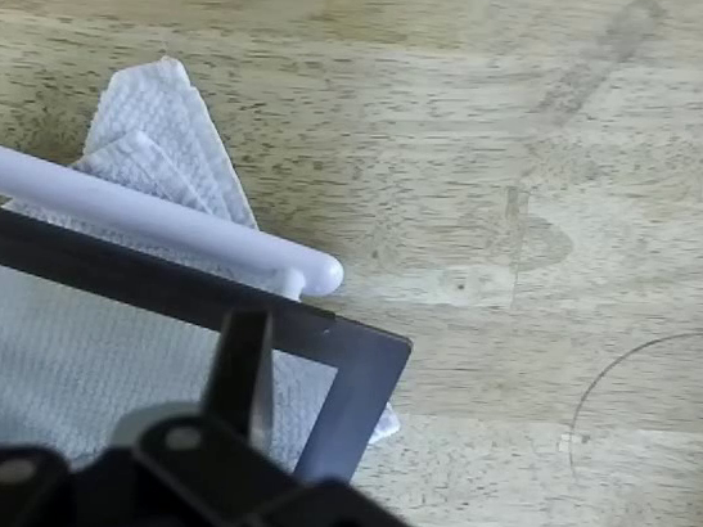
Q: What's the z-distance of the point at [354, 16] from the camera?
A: ~0.423 m
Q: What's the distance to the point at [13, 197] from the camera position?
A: ~0.430 m
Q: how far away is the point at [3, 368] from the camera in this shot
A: ~0.464 m
